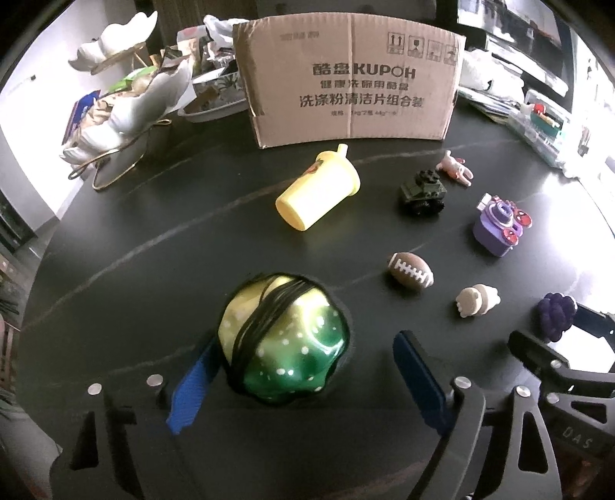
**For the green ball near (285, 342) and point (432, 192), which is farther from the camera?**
Point (432, 192)

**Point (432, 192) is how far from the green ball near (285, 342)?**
Approx. 15.8 cm

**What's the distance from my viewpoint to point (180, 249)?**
Approx. 17.9 cm

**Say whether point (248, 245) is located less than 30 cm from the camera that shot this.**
Yes

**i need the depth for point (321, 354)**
Approx. 8.1 cm

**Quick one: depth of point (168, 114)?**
Approx. 41.8 cm

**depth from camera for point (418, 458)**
Approx. 9.0 cm

